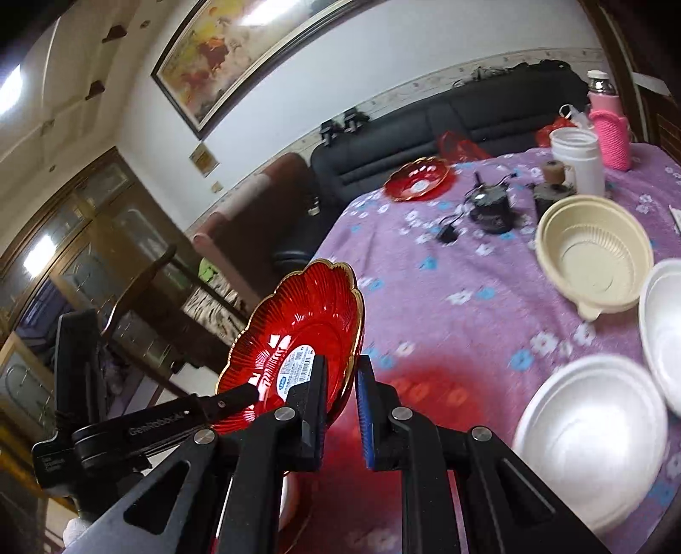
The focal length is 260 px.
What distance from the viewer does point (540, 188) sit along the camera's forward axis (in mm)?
247

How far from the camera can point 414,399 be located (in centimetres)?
23.6

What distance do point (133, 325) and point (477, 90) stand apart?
3.605 metres

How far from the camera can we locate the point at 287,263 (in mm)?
1403

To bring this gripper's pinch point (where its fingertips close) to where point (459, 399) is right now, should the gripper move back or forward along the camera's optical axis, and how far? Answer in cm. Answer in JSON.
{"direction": "forward", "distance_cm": 7.8}

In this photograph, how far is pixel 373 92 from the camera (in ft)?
4.054

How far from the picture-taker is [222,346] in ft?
2.647

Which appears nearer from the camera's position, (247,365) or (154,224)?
(247,365)

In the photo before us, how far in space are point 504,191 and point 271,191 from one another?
1.425 meters

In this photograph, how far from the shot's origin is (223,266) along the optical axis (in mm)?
1305

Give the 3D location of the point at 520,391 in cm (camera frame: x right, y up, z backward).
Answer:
(16.0, -8.4, -17.4)

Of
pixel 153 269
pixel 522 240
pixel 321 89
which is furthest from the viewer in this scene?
pixel 321 89

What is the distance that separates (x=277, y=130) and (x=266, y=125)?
0.105 m

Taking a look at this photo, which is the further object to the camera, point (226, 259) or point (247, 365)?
point (226, 259)

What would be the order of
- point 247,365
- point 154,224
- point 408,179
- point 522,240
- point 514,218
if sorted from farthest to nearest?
1. point 154,224
2. point 408,179
3. point 514,218
4. point 522,240
5. point 247,365

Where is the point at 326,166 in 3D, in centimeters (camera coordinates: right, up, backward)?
(-5.9, 78.9, -147.8)

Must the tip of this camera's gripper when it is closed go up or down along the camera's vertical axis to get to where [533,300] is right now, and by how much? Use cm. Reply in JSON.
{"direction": "up", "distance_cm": 3.0}

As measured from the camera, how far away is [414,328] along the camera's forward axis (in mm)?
296

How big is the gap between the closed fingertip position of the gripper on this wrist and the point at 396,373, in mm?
161

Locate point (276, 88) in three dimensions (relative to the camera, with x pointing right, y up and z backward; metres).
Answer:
(-0.408, 1.427, -1.360)

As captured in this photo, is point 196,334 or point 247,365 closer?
point 247,365

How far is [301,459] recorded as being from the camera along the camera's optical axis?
2.49 inches

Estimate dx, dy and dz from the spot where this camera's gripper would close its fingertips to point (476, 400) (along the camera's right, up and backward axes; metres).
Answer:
(0.125, -0.059, -0.067)

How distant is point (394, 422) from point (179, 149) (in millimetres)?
2925

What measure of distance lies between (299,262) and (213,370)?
753mm

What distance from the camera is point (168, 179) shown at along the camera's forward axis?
2370 mm

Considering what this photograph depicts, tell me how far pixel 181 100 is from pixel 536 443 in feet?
9.105
